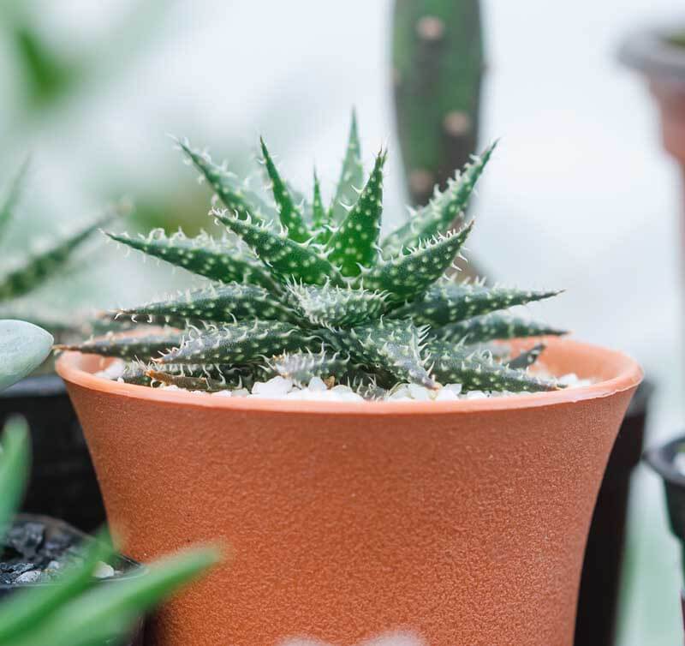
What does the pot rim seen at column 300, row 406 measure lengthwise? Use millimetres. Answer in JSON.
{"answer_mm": 91}
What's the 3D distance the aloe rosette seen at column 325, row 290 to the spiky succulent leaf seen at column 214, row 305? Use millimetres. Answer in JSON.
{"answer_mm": 20}
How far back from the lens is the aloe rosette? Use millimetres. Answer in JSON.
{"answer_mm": 236}
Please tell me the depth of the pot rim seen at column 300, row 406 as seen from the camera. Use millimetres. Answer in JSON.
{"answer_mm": 221}
